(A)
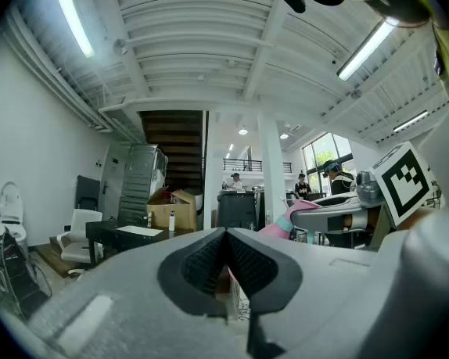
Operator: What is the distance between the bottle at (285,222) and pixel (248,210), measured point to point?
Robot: approx. 1.57 meters
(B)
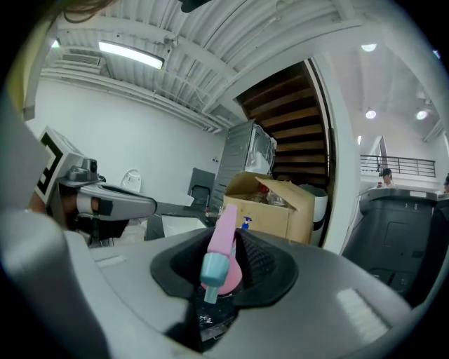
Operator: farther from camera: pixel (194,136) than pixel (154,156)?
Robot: yes
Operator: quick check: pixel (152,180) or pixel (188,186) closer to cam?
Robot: pixel (152,180)
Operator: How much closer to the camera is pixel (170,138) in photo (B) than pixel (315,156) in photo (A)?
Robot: 4.00 meters
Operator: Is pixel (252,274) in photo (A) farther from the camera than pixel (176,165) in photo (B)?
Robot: no
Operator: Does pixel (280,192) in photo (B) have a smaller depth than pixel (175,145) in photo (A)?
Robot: yes
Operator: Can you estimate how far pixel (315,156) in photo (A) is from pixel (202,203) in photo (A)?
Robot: approx. 7.57 meters
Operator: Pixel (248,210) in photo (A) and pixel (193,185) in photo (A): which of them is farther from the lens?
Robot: pixel (193,185) in photo (A)
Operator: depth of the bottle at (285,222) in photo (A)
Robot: approx. 0.19 meters
